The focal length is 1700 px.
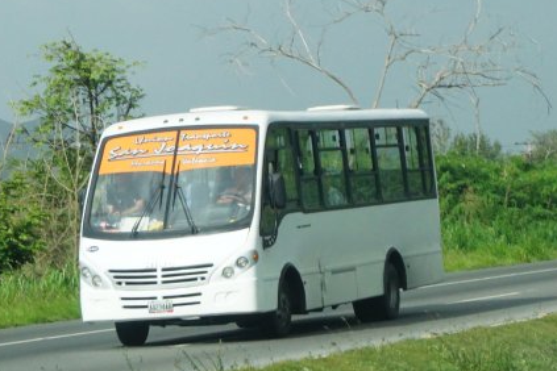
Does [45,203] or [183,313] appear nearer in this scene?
[183,313]

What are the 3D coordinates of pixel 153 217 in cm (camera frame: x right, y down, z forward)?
(-142, 37, 1938)

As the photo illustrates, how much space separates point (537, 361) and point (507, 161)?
28200 mm

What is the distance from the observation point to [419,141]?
2447 cm

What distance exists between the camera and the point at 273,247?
1954 cm

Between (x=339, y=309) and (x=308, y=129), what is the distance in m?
5.30

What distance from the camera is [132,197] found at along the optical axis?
64.6 ft

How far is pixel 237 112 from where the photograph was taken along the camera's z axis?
66.1ft

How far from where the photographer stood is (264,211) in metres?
19.4

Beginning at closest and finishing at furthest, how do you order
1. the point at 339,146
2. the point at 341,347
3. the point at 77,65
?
the point at 341,347, the point at 339,146, the point at 77,65

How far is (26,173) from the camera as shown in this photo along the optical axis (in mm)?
33596

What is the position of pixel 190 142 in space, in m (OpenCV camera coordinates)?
(-1.03, -0.50, 19.89)

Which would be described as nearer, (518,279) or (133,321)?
(133,321)

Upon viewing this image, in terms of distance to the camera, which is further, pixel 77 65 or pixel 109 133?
pixel 77 65

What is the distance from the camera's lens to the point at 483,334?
60.1 ft

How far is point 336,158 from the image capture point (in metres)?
21.9

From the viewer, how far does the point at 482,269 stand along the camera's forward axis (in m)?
37.1

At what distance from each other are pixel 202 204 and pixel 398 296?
14.9ft

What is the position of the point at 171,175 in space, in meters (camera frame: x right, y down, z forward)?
(-1.23, -0.11, 19.64)

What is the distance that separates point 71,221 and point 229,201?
13.0 meters

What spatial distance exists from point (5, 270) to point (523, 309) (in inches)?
429

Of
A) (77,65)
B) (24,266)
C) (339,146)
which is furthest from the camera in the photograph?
(77,65)

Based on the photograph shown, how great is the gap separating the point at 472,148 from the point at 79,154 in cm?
2192
